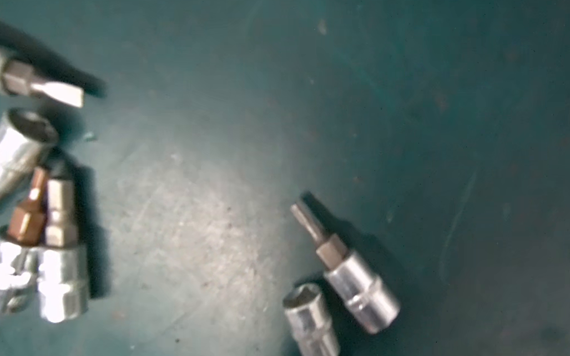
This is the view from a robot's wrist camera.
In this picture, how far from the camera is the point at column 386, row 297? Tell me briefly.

Its depth is about 93 mm.

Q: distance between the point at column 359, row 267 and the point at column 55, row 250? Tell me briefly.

77 mm

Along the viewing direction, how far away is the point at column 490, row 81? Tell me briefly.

Around 85 mm.

